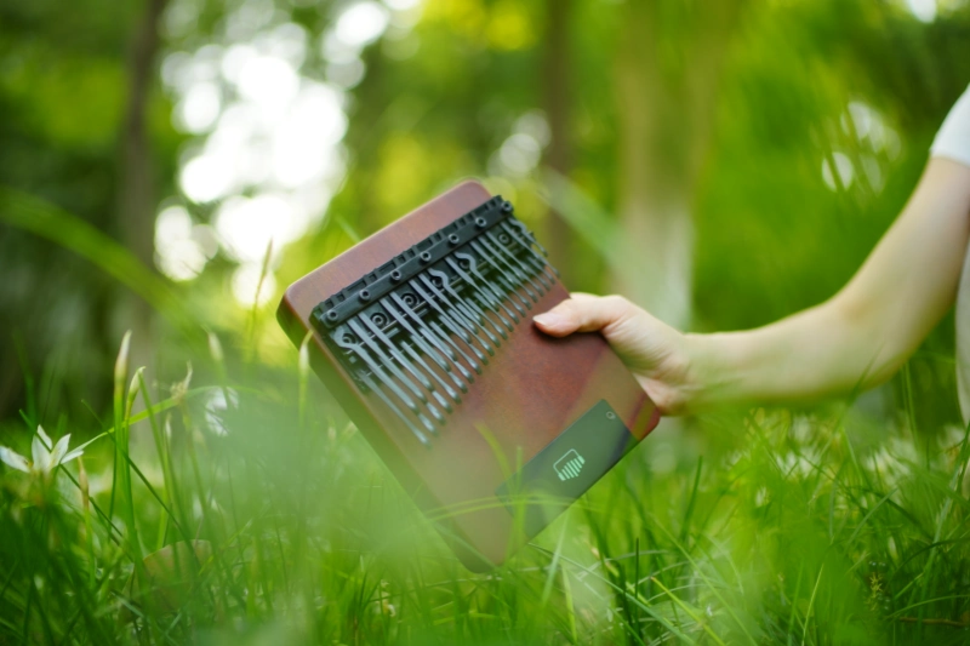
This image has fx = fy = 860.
Q: Do you know how wide the kalimba at (467, 371) is? Measure in centimetres. Digits only.
A: 14
